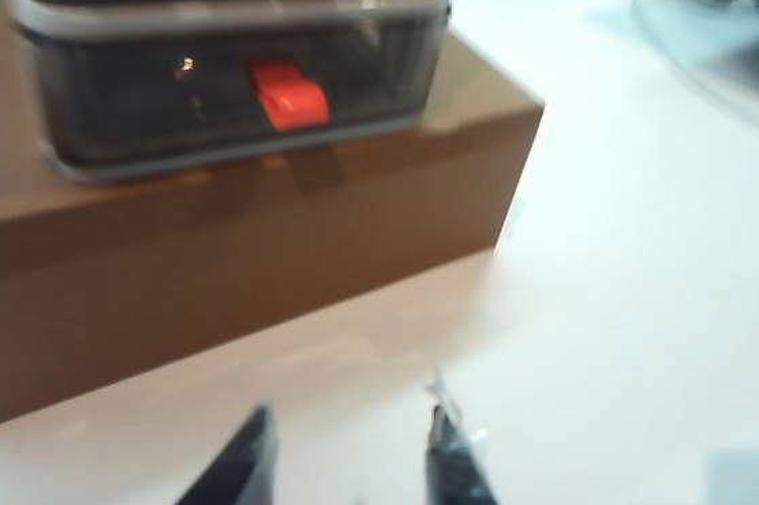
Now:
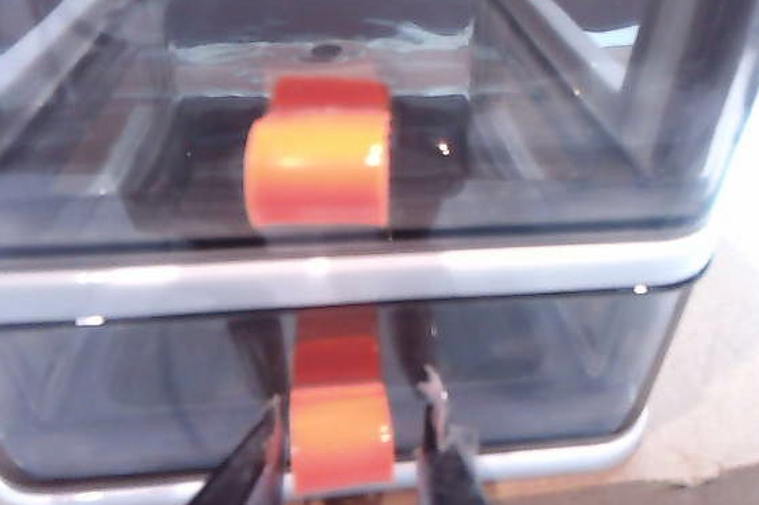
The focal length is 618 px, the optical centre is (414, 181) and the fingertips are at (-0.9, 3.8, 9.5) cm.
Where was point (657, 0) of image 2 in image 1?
out of view
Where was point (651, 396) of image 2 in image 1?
[430, 90]
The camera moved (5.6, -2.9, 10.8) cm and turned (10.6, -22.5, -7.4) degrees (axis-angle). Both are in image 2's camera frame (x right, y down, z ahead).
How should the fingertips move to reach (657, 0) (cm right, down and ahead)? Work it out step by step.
In image 1: out of view, so can't triangulate
Depth ≈ 8.7 cm
Right of the camera = (x - centre x) × depth / focal length = (657 - 414) × 8.7 / 618 = 3.4 cm
Down from the camera = (y - centre y) × depth / focal length = (0 - 181) × 8.7 / 618 = -2.5 cm
Offset = (right, down, depth) - fingertips = (3.4, -2.5, 8.7) - (-0.9, 3.8, 9.5) = (4.3, -6.3, -0.8) cm
If I closed now, would that point be between the fingertips? no
